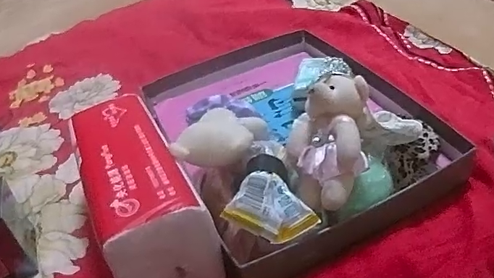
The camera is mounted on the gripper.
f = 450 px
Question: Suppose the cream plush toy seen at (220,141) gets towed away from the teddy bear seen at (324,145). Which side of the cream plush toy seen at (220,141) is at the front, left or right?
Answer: left

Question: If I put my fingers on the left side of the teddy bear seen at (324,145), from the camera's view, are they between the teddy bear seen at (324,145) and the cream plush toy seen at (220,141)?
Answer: yes

